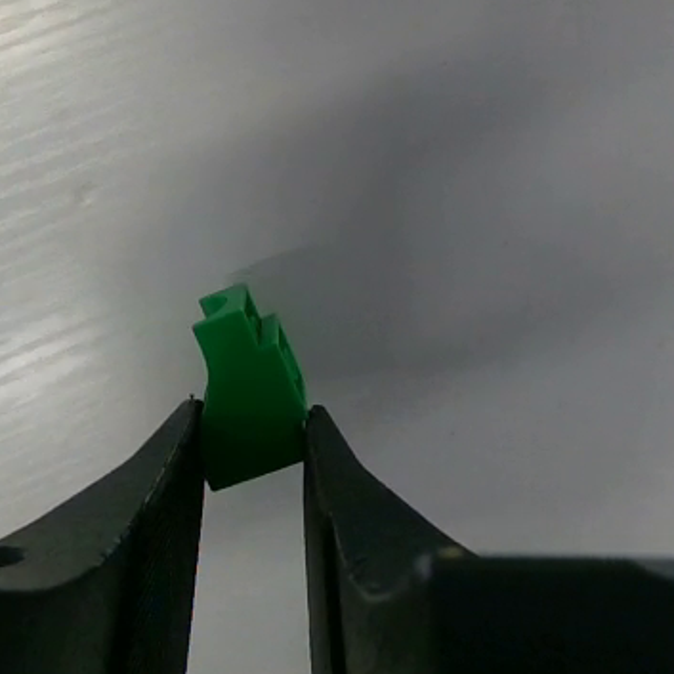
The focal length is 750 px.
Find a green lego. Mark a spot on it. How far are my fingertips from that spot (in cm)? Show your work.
Where the fingertips would meet: pixel (254, 414), depth ~ 14.9 cm
Green lego: pixel (254, 411), depth ~ 13.2 cm
Ahead = object depth - fingertip depth = 13.2 - 14.9 = -1.7 cm
Right of the fingertips ~ 0.1 cm
Down from the fingertips ~ -0.3 cm
Total distance = sqrt(ahead**2 + right**2 + down**2) = sqrt((-1.7)**2 + 0.1**2 + (-0.3)**2) = 1.7 cm
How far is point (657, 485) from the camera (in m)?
0.18
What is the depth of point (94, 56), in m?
0.13
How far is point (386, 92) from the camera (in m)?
0.14
